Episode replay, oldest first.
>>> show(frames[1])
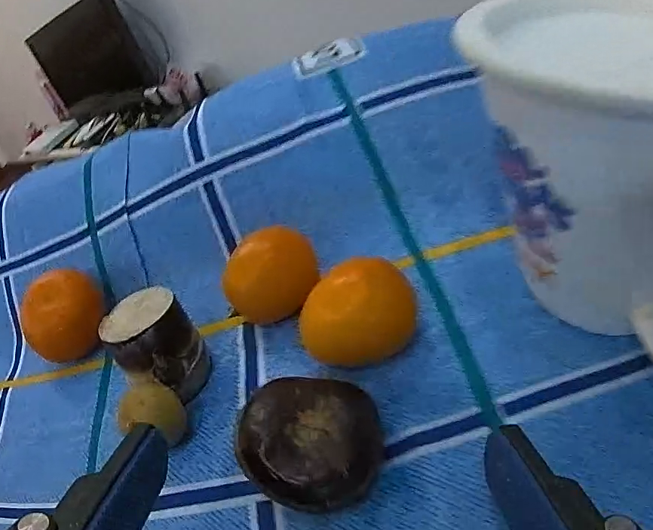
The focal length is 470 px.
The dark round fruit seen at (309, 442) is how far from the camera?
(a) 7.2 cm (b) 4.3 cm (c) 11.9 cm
(c)
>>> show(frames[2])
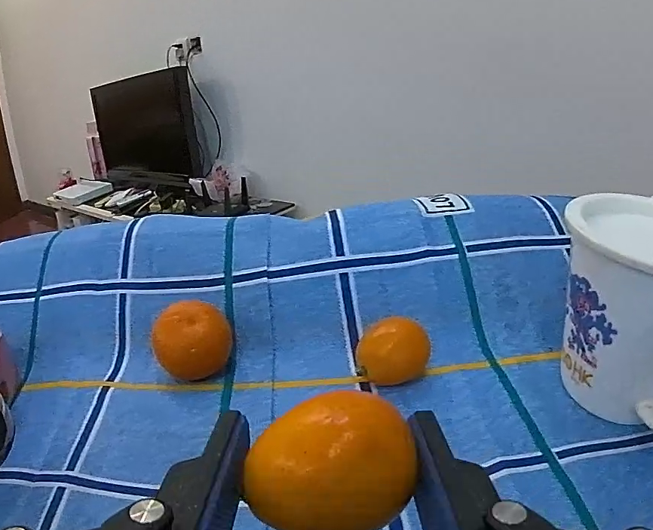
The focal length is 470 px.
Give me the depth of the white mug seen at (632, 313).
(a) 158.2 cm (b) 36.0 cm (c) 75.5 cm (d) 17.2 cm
(d)
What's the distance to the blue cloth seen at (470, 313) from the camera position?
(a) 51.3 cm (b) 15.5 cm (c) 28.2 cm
(c)
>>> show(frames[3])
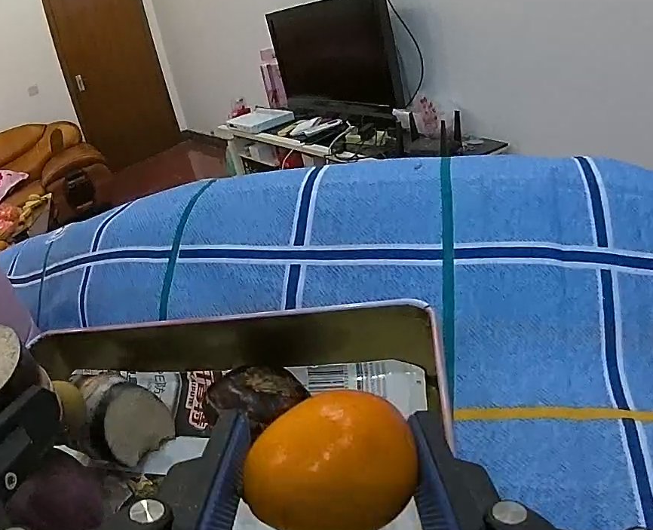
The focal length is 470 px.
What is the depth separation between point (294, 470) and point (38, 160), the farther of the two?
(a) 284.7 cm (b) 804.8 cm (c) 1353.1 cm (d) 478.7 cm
(a)
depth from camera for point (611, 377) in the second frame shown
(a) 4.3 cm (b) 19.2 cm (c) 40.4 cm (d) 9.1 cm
(b)
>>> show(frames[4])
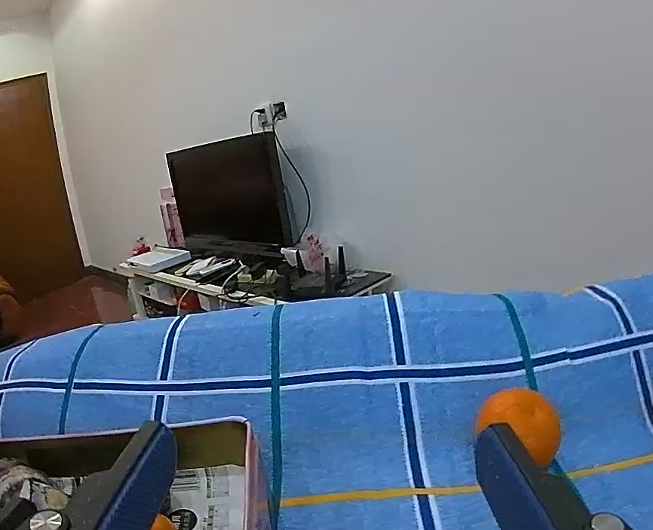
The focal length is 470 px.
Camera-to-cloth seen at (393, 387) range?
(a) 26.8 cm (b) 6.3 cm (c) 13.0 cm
(a)
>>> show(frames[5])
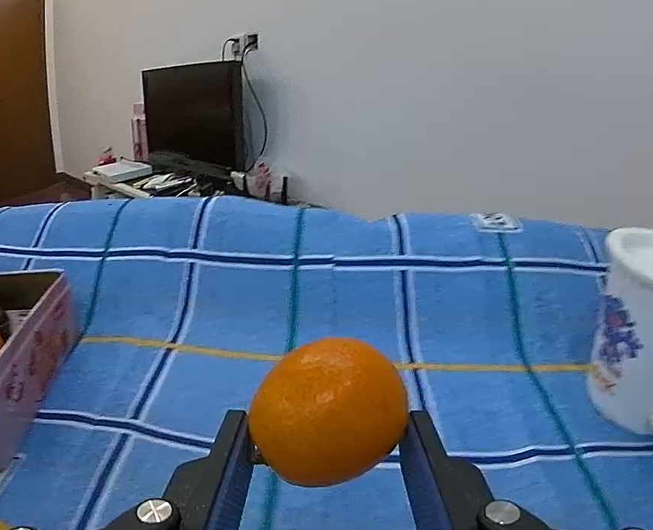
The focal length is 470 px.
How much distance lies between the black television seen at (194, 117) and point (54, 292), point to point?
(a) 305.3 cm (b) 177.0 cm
(b)
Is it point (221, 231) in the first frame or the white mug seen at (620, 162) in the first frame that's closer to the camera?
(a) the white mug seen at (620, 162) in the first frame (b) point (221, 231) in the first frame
(a)
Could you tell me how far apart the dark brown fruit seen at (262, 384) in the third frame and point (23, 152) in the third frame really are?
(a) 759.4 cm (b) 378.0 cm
(b)
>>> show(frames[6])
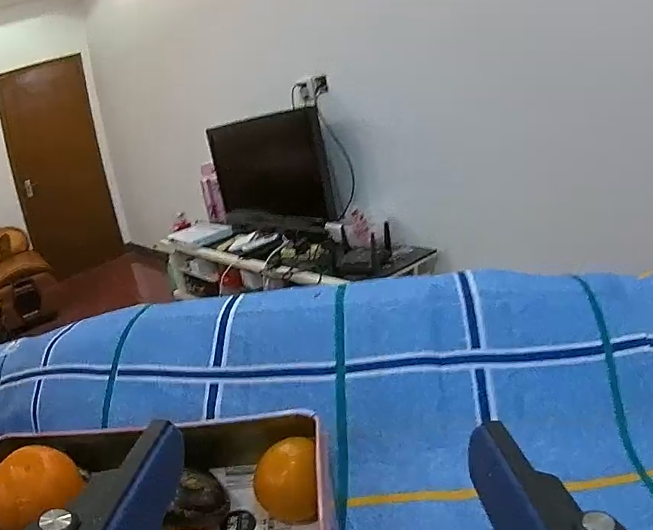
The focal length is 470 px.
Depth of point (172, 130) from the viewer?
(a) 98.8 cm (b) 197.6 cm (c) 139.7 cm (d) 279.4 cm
(d)
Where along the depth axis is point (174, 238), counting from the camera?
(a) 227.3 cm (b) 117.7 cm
(a)
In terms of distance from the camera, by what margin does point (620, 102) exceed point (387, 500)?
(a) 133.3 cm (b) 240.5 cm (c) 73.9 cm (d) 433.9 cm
(c)
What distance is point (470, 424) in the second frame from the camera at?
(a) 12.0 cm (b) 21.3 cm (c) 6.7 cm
(b)
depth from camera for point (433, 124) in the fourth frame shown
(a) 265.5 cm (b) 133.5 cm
(b)
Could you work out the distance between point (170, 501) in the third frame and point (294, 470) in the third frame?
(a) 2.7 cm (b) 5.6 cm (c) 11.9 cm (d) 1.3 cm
(a)
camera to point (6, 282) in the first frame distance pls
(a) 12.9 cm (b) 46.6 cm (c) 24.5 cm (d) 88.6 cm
(c)
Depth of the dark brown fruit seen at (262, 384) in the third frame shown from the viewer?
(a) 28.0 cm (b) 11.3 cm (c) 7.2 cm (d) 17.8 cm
(d)
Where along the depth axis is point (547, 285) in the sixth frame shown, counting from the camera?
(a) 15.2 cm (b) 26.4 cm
(b)
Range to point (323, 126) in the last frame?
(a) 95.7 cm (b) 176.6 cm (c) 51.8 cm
(b)
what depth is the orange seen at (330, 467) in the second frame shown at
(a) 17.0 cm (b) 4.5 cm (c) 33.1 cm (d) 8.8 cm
(d)
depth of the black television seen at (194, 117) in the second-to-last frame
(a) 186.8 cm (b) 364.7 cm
(a)
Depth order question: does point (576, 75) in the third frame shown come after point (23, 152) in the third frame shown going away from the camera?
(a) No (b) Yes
(a)
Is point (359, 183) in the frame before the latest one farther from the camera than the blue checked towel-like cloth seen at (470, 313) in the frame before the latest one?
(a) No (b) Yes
(b)
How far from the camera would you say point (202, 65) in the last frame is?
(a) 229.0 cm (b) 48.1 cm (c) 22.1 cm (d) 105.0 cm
(a)
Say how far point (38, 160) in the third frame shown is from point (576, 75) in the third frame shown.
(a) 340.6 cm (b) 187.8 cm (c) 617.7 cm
(a)
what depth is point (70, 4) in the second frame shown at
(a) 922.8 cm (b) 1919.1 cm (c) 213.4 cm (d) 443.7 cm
(c)
